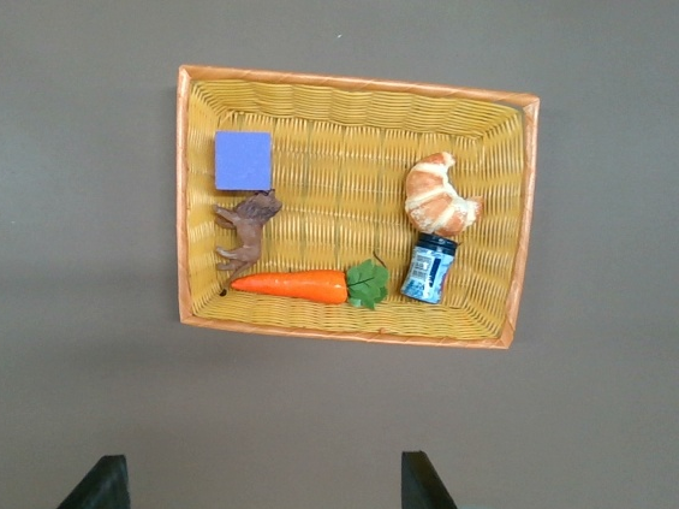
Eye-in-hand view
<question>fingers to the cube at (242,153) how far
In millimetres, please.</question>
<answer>Roughly 394 millimeters.</answer>
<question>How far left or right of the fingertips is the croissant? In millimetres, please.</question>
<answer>I'd say 171 millimeters right.</answer>
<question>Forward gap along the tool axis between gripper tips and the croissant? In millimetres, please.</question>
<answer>Estimated 382 millimeters.</answer>
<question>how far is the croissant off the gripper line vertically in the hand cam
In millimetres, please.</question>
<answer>That's 111 millimeters up, gripper frame.</answer>
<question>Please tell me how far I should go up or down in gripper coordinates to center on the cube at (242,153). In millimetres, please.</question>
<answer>It's 166 millimeters up in the gripper's frame.</answer>
